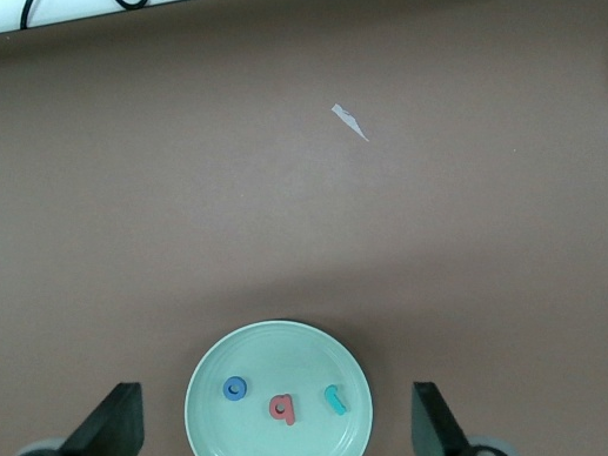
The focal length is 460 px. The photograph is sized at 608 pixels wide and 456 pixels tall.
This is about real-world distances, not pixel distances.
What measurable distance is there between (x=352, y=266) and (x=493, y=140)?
0.682 feet

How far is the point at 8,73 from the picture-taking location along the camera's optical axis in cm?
50.7

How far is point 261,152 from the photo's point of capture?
19.77 inches

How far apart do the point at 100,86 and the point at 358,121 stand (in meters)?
0.290

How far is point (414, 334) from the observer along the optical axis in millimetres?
502

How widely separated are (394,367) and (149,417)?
278mm

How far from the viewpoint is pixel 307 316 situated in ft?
1.657

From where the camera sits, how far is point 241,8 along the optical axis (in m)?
0.499

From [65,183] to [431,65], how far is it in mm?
427

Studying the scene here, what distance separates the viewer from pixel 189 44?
502mm

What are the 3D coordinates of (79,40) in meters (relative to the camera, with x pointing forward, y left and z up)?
(0.504, 0.251, 0.210)

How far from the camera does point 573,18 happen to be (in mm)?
491

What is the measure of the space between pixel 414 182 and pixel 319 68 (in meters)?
0.164

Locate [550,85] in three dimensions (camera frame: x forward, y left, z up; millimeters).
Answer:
(493, -272, 157)

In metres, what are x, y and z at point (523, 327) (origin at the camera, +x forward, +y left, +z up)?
(0.499, -0.242, -0.109)

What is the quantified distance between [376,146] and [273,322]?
22.1cm

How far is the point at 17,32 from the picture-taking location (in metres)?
0.506

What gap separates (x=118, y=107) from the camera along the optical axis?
1.656ft
